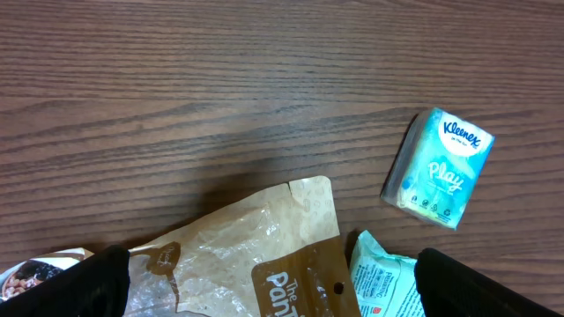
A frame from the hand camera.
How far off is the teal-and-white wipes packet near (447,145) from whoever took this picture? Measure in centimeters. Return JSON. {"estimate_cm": 19.6}
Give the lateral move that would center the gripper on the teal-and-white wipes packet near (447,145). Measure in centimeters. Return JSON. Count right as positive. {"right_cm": 11.5}
